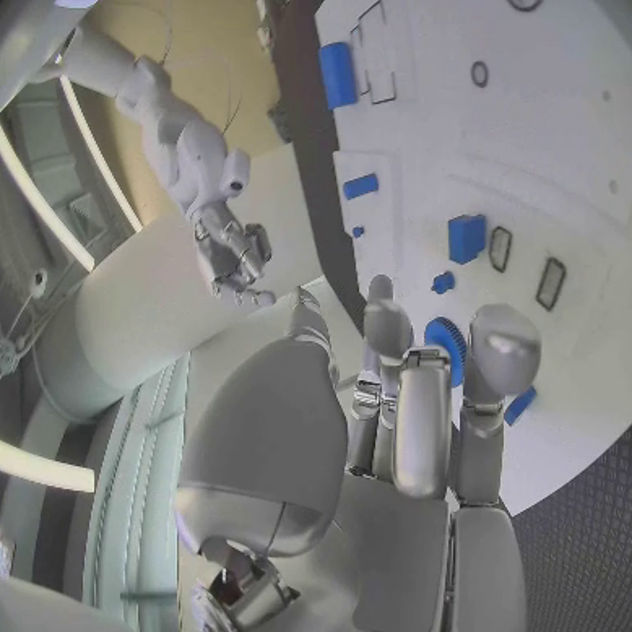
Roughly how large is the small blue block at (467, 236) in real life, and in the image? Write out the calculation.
Physical size ~ 2.2 cm
Opposite edges: (467, 216), (467, 262)
Size in the image = 262 - 216 = 46 px
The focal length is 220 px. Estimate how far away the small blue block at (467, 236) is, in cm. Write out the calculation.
Depth = focal length * physical size / size in the image = 220 * 2.2 / 46 = 10.5 cm
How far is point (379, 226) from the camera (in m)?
0.244
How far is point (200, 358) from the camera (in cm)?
160.8
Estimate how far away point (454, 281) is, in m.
0.174
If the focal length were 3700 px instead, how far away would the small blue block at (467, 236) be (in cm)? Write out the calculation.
Depth = focal length * physical size / size in the image = 3700 * 2.2 / 46 = 177.0 cm
